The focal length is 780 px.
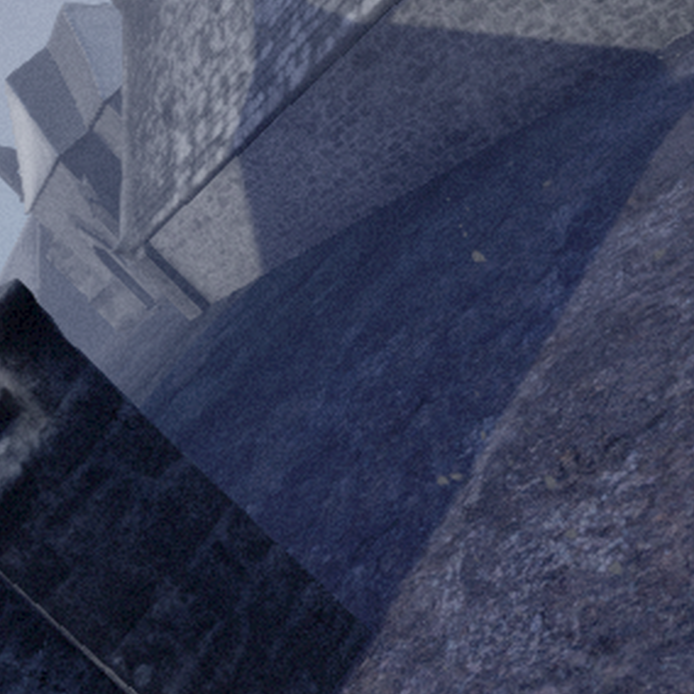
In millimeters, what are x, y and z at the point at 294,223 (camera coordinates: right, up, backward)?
(-1298, 2847, -17827)

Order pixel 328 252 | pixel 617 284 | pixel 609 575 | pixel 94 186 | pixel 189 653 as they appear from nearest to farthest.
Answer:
pixel 609 575 < pixel 189 653 < pixel 617 284 < pixel 328 252 < pixel 94 186

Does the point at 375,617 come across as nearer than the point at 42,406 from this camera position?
No

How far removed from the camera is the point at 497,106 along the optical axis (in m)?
12.6

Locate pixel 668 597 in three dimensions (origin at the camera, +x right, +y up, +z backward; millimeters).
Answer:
(1467, -1173, -4102)

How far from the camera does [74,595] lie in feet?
14.6

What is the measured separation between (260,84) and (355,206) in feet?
10.3

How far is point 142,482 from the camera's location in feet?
15.6

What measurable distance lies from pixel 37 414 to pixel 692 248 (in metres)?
4.91

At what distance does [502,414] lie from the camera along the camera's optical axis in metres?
6.46

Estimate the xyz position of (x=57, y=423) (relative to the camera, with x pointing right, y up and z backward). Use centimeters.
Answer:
(-176, -46, -451)

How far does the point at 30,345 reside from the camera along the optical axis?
14.6 feet

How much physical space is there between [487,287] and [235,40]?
10.8 meters

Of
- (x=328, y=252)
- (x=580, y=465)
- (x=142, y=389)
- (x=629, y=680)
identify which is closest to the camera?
(x=629, y=680)

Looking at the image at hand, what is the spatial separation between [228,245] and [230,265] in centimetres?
83

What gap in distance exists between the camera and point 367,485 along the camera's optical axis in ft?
23.4

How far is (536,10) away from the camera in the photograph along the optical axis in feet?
36.2

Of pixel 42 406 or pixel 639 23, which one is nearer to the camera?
pixel 42 406

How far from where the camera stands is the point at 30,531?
14.3 feet

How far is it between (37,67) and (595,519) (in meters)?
35.4

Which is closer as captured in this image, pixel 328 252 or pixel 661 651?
pixel 661 651

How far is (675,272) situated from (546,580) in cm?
274

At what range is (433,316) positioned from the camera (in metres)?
9.15
